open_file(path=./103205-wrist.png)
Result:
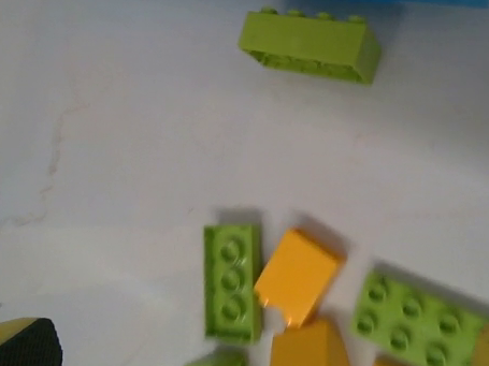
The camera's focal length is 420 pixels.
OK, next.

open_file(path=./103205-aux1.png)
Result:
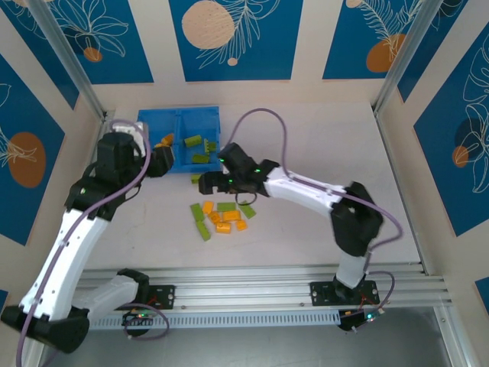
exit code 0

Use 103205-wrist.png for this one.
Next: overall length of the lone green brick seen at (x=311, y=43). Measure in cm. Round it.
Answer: close to 7 cm
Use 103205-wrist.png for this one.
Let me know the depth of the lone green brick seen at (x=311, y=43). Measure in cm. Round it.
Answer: The depth is 20 cm.
